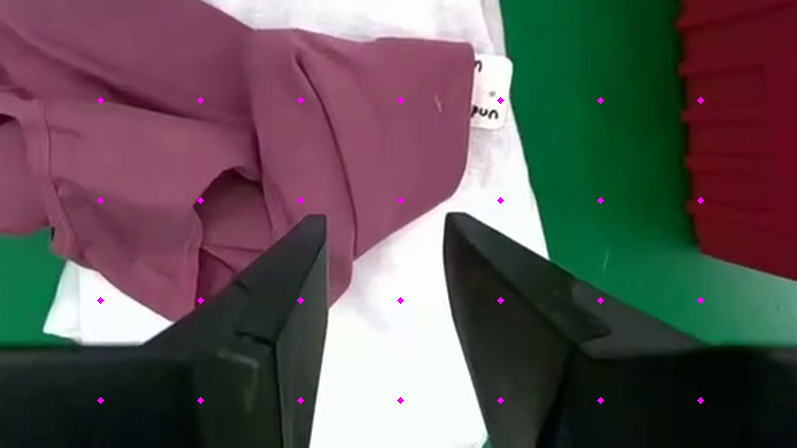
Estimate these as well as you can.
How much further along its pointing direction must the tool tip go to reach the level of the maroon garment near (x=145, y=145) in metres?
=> Counting only the direction the gripper points, the maroon garment near (x=145, y=145) is ahead of the jaw tips by 0.086 meters.
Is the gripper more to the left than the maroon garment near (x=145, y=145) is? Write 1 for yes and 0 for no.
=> 0
